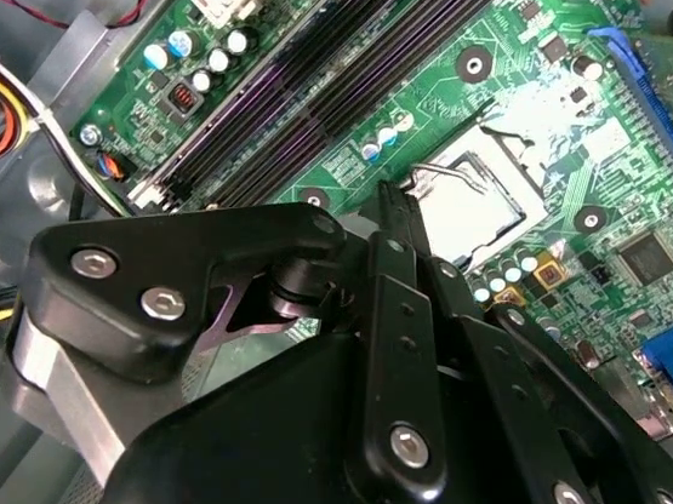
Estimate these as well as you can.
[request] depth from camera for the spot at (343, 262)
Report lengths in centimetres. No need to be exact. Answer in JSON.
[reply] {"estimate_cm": 12}
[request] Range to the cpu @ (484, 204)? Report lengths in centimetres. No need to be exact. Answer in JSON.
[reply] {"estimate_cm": 18}
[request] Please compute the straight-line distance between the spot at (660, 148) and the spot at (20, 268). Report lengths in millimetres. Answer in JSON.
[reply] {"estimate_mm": 274}
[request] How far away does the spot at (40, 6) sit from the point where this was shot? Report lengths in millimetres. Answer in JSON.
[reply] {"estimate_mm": 171}
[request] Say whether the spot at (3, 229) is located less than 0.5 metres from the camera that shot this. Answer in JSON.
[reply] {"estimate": true}
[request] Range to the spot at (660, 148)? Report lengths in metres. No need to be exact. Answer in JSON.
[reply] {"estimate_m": 0.16}
